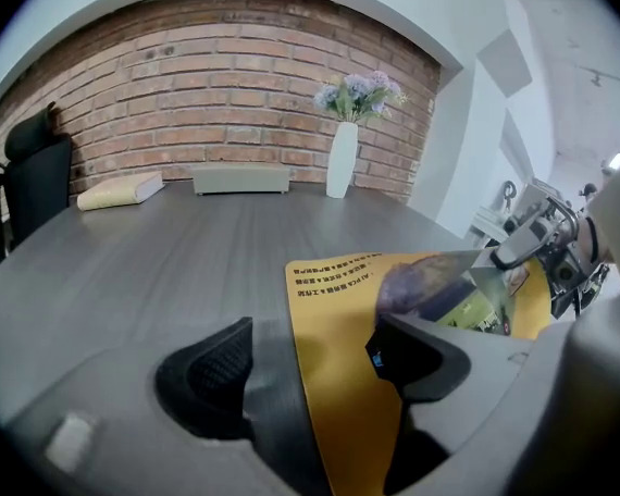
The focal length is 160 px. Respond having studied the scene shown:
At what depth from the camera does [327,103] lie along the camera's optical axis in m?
0.325

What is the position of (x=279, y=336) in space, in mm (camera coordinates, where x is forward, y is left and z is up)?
(125, 25, -73)

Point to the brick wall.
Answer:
(182, 84)

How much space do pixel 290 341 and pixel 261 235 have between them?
0.542 ft

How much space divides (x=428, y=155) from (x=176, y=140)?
1.028 meters

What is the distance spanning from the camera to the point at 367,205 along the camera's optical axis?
45.6cm

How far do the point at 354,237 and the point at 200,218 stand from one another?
0.278 meters

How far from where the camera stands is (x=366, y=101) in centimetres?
30.2

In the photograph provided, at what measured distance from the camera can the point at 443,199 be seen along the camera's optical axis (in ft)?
1.935

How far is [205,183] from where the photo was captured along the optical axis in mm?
344

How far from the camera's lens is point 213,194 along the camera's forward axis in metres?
0.374

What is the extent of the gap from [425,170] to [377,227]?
2.031 ft

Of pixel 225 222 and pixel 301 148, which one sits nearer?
pixel 225 222

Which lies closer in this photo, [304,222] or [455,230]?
[304,222]

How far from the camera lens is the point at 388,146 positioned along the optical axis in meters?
0.582

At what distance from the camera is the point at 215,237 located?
22.4 cm

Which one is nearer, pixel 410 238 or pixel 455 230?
pixel 410 238

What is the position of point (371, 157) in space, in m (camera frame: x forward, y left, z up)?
(0.594, -0.253, 0.374)
